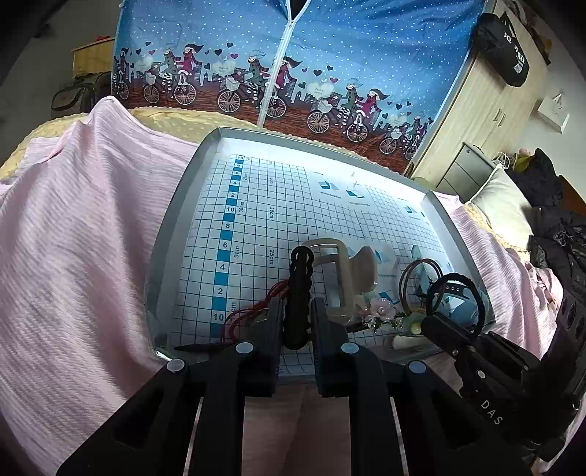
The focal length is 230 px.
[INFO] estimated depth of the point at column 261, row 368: 0.069m.
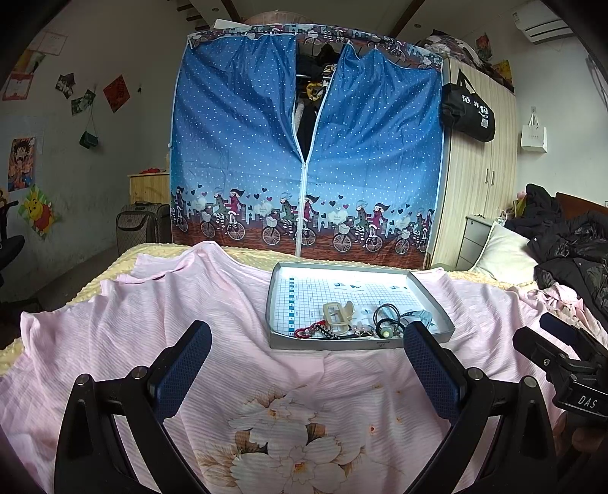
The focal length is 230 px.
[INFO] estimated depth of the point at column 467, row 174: 1.118m.
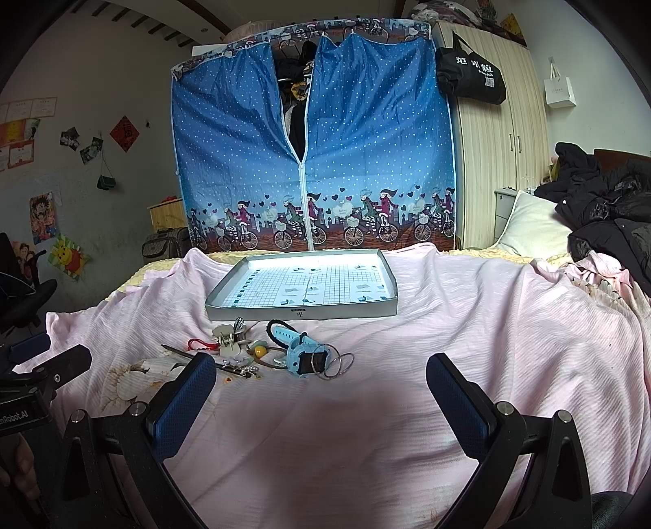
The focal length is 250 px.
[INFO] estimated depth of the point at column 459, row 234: 1.210m.
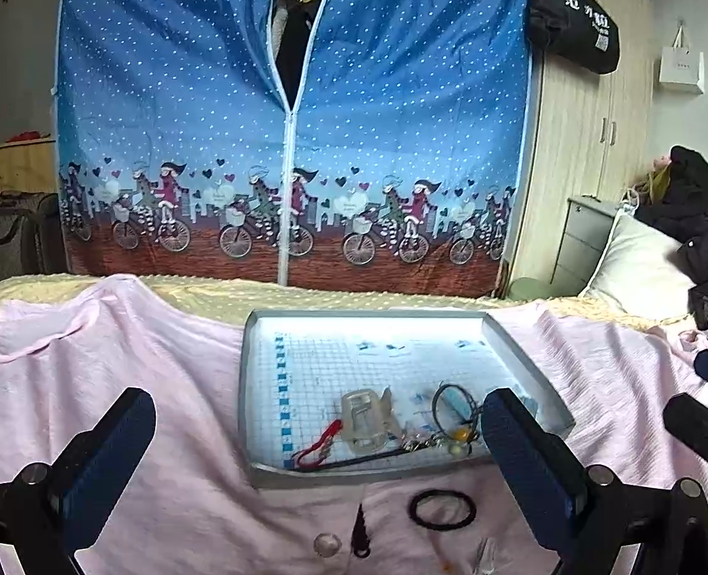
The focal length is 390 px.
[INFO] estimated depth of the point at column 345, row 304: 0.606m.
